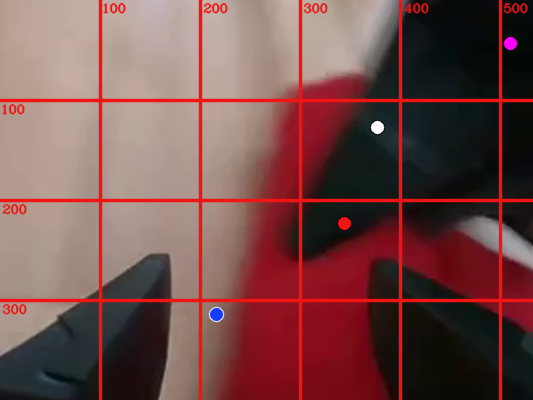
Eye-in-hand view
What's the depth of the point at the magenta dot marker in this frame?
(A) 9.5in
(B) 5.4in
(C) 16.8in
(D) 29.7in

B

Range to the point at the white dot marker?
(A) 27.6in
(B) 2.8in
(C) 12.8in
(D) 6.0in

D

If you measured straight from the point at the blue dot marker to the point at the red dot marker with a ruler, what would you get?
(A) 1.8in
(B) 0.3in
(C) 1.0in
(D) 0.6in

A

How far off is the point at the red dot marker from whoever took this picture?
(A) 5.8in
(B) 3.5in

A

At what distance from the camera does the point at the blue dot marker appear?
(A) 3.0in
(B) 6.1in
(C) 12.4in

B

